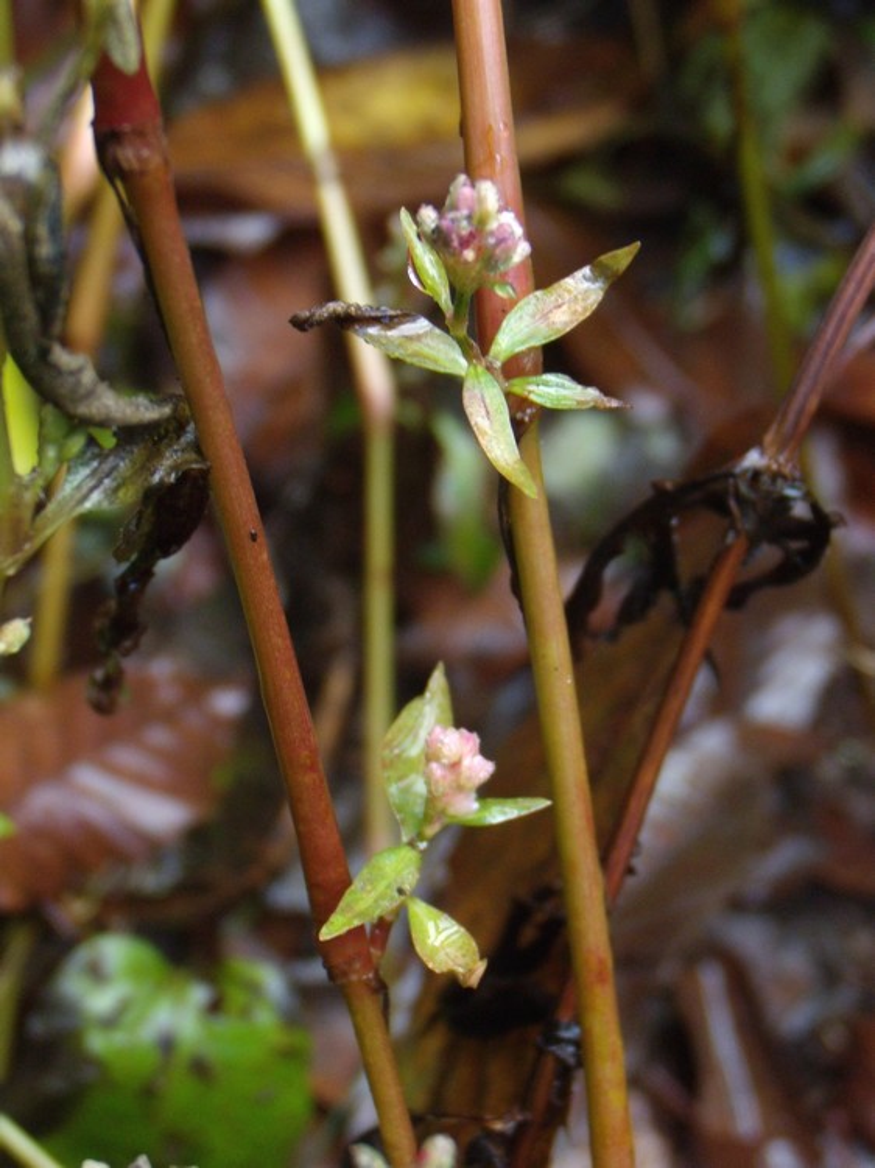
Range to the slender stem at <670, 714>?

21.5 centimetres.

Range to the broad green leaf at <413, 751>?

19.6 centimetres.

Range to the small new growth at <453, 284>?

17.3 centimetres.

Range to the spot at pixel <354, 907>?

18.2 centimetres.

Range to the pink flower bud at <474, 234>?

16.9 centimetres.

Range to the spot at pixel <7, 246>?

15.4 centimetres.

